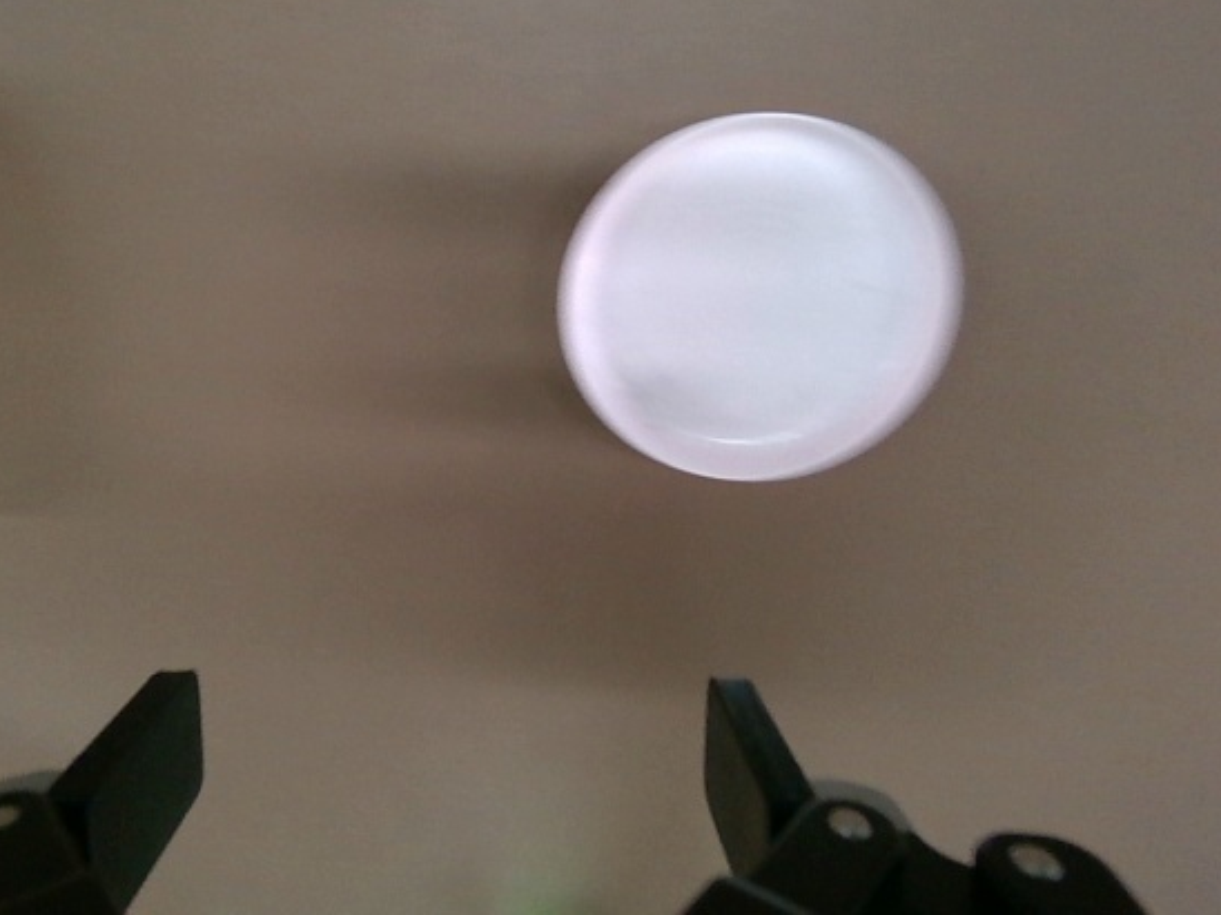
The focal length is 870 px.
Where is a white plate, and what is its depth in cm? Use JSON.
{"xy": [758, 303], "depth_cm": 43.5}
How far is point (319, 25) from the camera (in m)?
0.413
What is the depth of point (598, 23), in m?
0.400
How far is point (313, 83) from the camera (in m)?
0.423
